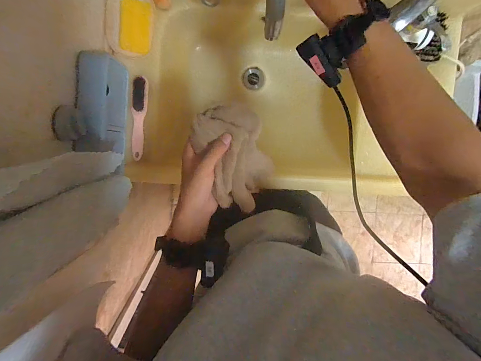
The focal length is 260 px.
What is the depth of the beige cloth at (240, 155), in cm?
39.8
